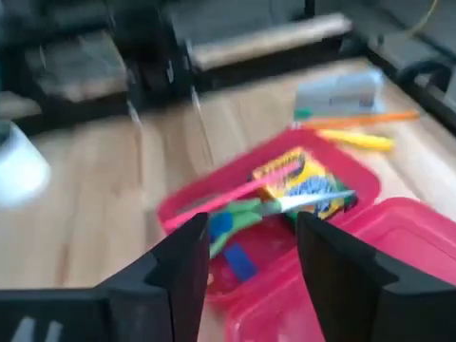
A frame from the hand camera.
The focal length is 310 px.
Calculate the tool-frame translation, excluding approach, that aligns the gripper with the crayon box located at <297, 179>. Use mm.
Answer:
right by 67 mm / down by 74 mm
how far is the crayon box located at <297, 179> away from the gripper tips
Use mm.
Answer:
245 mm
